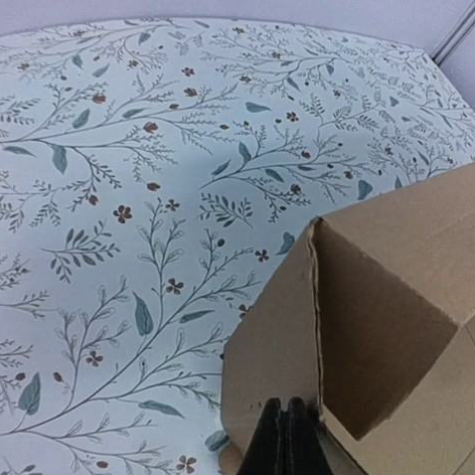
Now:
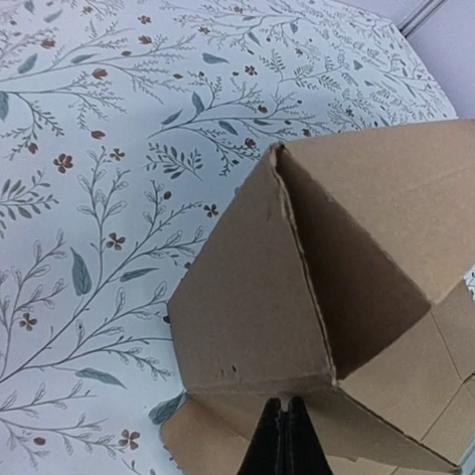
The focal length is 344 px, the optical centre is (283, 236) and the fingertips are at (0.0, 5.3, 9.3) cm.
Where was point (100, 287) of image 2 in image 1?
[161, 328]
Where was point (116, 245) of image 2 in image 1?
[175, 289]
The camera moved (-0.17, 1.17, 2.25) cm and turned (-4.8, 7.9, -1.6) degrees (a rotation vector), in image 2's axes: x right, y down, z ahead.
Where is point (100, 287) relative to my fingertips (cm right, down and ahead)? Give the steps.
Same point in image 1: (161, 328)
Lens distortion: too large to triangulate
Estimated depth ≈ 21.5 cm
Right of the camera ≈ -12.8 cm
Down from the camera ≈ 3.6 cm
Offset = (right, down, depth) - fingertips = (-12.8, 3.6, 21.5) - (0.0, 5.3, 9.3) = (-12.8, -1.7, 12.2) cm
Is that point where the fingertips would close? no
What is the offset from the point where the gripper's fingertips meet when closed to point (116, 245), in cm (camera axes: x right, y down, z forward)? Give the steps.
Same point in image 1: (175, 289)
Lens distortion: too large to triangulate
Estimated depth ≈ 23.1 cm
Right of the camera ≈ -12.2 cm
Down from the camera ≈ 0.6 cm
Offset = (right, down, depth) - fingertips = (-12.2, 0.6, 23.1) - (0.0, 5.3, 9.3) = (-12.2, -4.7, 13.8) cm
Is that point where the fingertips would close? no
